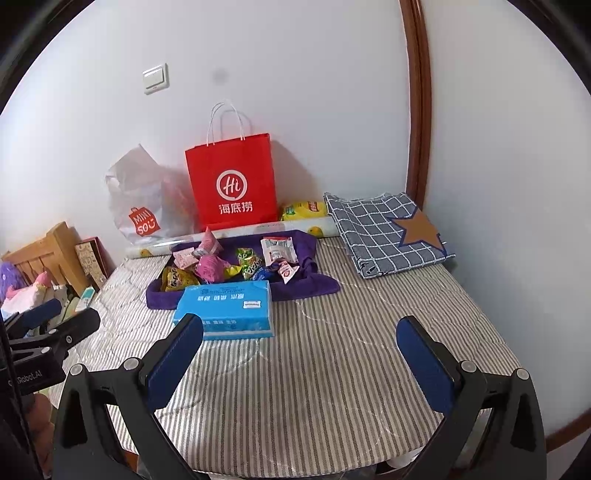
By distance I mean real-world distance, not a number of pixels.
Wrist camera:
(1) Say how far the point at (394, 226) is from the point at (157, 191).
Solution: 640 mm
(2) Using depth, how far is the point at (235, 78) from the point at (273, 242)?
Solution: 478 mm
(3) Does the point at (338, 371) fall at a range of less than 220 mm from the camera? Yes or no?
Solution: No
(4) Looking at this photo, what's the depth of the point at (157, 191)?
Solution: 510 mm
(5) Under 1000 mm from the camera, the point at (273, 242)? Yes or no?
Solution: Yes
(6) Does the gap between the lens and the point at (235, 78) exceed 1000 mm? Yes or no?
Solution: No
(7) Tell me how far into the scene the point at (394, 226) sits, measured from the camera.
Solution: 563 mm
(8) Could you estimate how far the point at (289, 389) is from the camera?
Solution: 262 mm
